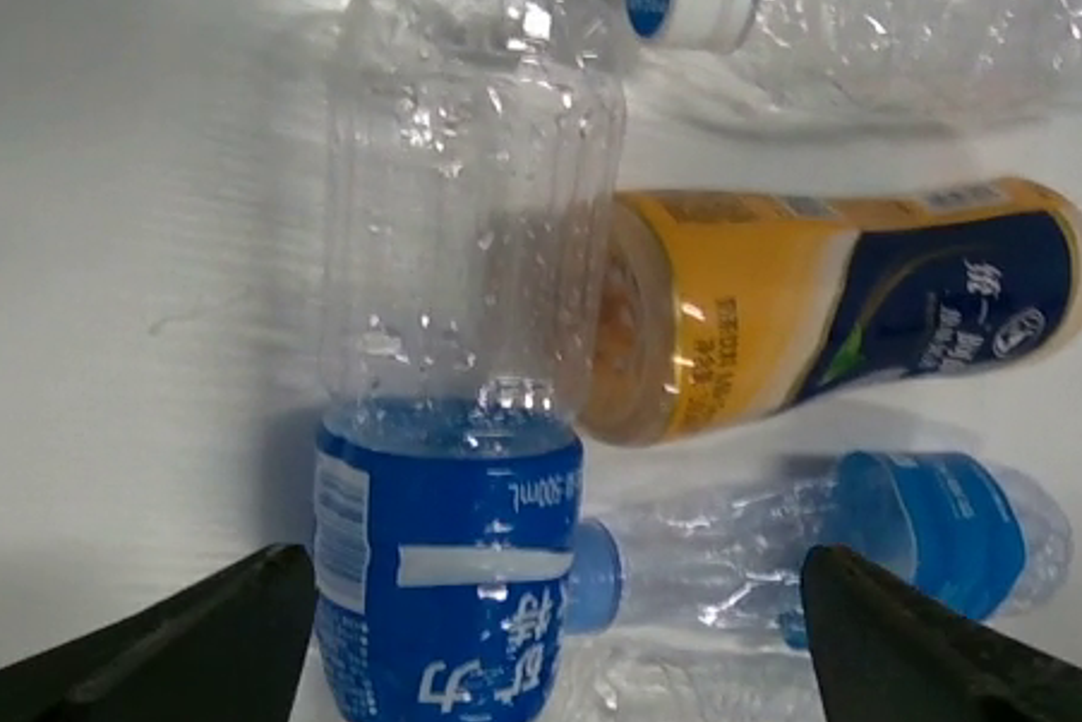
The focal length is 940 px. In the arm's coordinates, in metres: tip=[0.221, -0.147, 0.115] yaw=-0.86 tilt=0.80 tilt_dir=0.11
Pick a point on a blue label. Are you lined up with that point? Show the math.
Blue label: at (442, 552)
Spot straight below the gripper: (430, 481)
Error right in the picture ≈ 0.001 m
Error up in the picture ≈ -0.016 m
Picture right, in the arm's axes = (cos(yaw), sin(yaw)) = (cos(-0.86), sin(-0.86)) = (0.652, -0.758)
Picture up, in the arm's axes = (-sin(yaw), cos(yaw)) = (0.758, 0.652)
Move = error right × picture right + error up × picture up = 0.001 × (0.652, -0.758) + (-0.016) × (0.758, 0.652) = (-0.011, -0.011) m
New position = tip + move = (0.221, -0.147) + (-0.011, -0.011) = (0.210, -0.158) m
Length of the move = √((-0.011)² + (-0.011)²) = 0.016 m
Lined up (within 0.02 m)? 0.016 < 0.02, so yes
